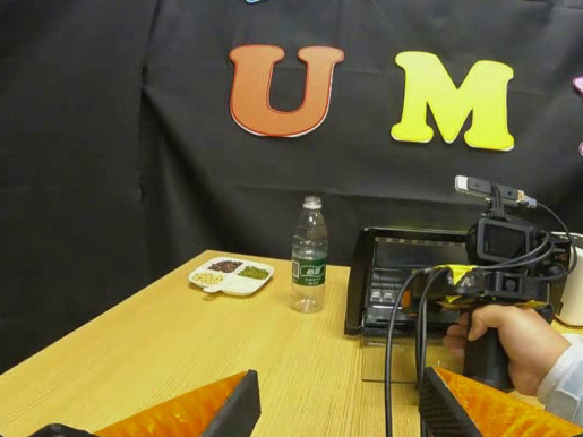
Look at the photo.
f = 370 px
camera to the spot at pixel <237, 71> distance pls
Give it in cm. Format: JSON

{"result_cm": 90.1}

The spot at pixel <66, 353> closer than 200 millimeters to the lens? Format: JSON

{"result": false}

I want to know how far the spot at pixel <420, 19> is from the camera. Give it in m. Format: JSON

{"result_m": 0.810}

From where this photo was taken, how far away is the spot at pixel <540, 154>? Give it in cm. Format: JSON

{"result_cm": 77.1}

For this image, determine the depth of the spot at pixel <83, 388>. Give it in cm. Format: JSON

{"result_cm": 33.5}

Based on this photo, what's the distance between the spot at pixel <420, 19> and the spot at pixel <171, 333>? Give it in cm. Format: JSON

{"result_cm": 101.8}

